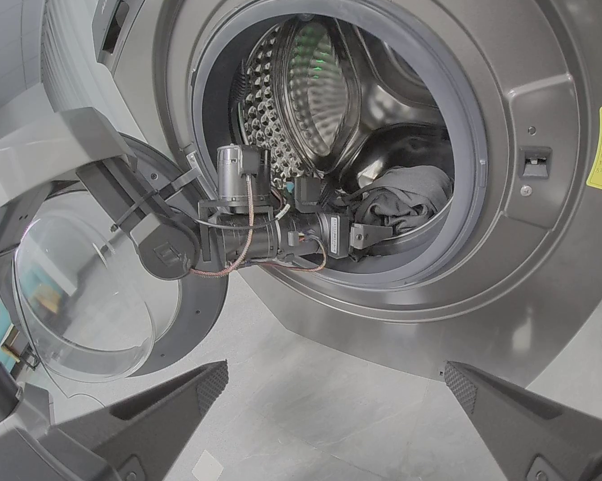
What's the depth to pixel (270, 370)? 587 millimetres
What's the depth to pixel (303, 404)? 475 millimetres
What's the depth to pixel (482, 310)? 197 millimetres
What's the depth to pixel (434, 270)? 208 millimetres
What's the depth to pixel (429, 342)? 292 millimetres
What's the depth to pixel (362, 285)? 296 millimetres
